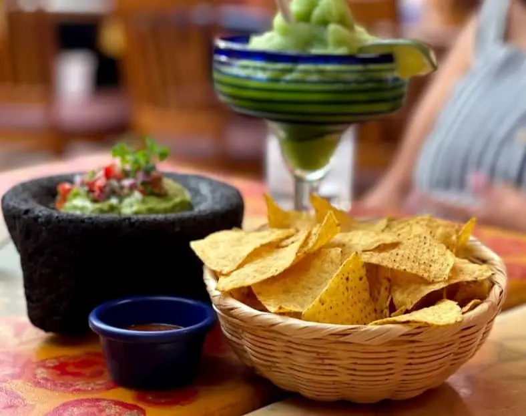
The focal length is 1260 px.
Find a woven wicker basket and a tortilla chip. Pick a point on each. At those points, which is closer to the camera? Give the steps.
Woven wicker basket: pixel (356, 346), depth ≈ 69.7 cm
Tortilla chip: pixel (233, 246), depth ≈ 77.5 cm
Compare the depths: 69.7 < 77.5
Closer: woven wicker basket
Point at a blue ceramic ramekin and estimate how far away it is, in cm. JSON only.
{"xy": [153, 346], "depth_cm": 74.3}
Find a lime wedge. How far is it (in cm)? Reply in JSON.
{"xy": [404, 55], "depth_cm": 92.1}
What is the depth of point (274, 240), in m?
0.78
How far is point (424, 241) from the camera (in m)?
0.76
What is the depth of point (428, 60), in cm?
90.7
